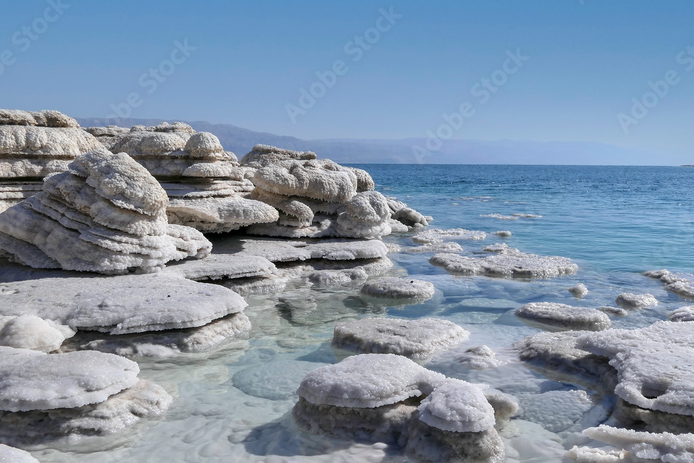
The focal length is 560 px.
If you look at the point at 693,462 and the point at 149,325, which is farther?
the point at 149,325

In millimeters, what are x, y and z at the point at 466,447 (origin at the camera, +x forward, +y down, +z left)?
(3820, 1520, -840)

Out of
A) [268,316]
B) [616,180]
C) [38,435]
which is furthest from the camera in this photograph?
[616,180]

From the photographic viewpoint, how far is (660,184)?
59.3m

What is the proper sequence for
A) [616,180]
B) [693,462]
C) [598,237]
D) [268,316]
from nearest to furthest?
1. [693,462]
2. [268,316]
3. [598,237]
4. [616,180]

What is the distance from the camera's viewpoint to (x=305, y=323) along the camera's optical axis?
7401mm

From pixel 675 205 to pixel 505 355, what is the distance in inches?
1139

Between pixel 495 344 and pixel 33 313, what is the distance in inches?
197

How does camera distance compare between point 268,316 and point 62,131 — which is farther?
point 62,131

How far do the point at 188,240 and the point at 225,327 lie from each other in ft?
8.28

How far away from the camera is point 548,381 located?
527 centimetres

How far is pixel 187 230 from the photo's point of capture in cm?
913

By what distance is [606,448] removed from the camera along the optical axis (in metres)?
3.97

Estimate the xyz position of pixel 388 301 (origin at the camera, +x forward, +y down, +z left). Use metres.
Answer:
(8.54, 1.07, -0.64)

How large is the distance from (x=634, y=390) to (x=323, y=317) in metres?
4.33

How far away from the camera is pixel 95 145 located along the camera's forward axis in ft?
33.7

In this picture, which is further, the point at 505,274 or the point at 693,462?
the point at 505,274

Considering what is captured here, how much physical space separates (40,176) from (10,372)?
5.86m

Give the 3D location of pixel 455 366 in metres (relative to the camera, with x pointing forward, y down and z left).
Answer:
(5.64, 1.39, -1.12)

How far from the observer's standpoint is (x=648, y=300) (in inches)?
327

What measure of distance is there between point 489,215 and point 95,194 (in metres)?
18.8

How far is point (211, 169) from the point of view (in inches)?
428

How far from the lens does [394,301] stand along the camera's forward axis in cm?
852
